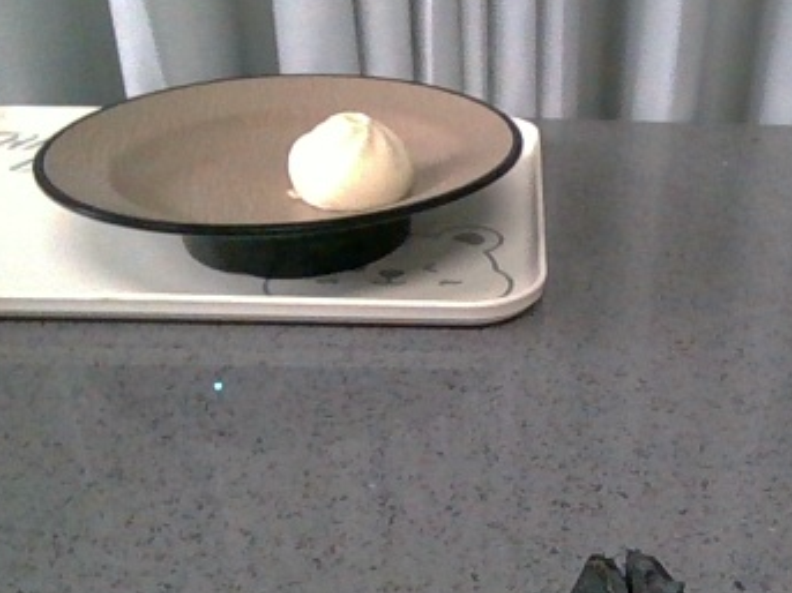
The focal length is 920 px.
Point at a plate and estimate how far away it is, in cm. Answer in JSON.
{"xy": [188, 160], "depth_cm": 48.0}
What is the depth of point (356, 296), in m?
0.41
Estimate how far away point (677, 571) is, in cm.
27.2
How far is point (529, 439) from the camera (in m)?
0.33
